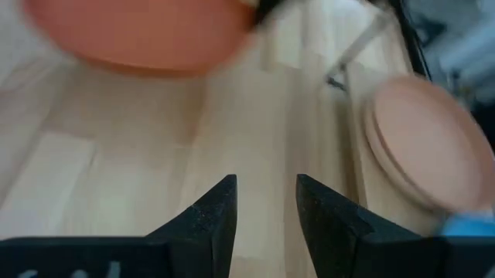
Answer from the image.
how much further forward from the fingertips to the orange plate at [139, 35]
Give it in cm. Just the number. 13.9
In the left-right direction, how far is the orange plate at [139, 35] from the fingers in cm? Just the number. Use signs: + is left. +10.5
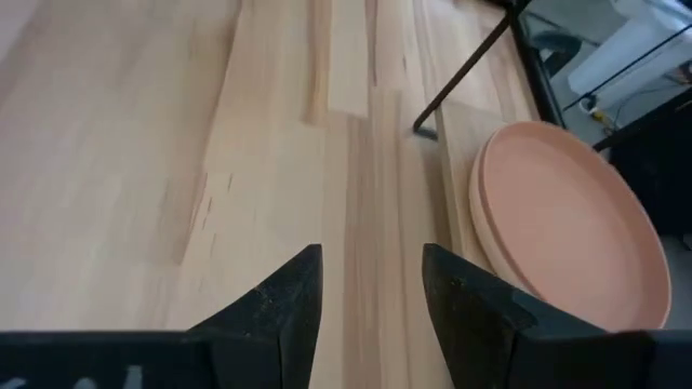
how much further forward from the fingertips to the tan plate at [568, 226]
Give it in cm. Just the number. 18.2
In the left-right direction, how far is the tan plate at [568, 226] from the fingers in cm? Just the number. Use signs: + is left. -18.2
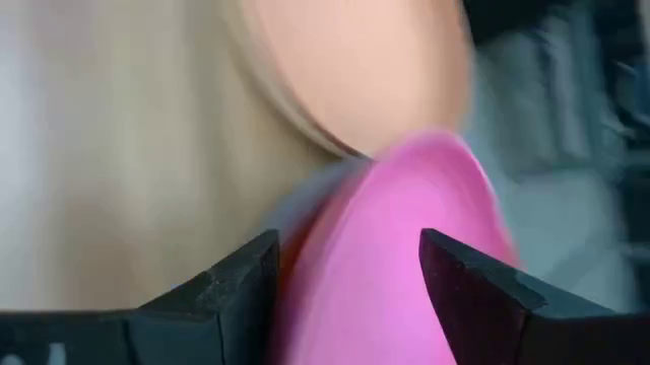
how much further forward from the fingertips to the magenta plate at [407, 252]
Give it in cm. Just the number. 5.8
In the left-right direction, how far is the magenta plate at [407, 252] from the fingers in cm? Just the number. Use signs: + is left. -3.3
